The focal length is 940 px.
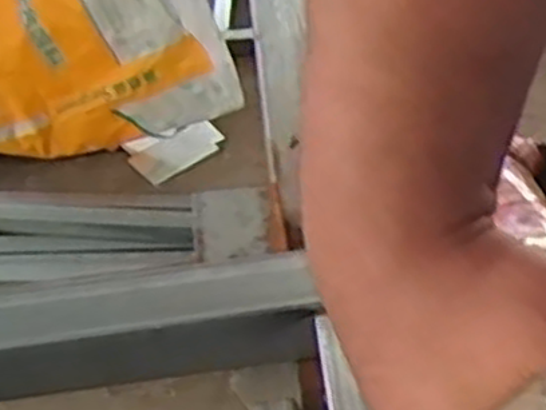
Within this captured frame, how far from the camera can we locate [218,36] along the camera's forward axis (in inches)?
70.49

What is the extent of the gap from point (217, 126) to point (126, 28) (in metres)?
0.254

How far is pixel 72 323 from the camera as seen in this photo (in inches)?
17.85

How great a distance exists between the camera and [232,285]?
46.1 cm

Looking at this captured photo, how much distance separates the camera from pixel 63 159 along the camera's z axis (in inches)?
71.46

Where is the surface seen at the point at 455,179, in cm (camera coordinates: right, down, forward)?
(4.9, -0.7, 25.2)

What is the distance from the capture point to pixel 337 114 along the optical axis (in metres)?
0.258

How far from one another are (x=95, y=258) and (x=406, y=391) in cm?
136.1

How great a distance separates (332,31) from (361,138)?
0.035m

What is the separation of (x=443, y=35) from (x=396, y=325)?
0.081m

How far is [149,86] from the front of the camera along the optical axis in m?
1.656

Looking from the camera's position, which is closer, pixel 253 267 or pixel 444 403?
pixel 444 403

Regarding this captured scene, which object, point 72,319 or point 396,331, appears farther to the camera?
point 72,319

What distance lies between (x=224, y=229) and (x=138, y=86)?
1.187 meters

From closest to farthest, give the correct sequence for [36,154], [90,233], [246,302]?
[246,302], [90,233], [36,154]

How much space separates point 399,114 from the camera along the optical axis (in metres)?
0.251

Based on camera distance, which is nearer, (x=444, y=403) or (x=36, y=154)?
(x=444, y=403)

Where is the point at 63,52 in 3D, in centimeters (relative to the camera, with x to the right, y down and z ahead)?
(-35.9, -26.2, 167.4)

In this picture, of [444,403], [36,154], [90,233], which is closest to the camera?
[444,403]

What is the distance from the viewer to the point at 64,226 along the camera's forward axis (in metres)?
1.620

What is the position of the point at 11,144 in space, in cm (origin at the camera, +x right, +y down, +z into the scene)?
(-48.6, -11.2, 181.5)

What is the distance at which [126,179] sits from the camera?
1724 mm

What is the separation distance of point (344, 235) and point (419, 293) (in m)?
0.027
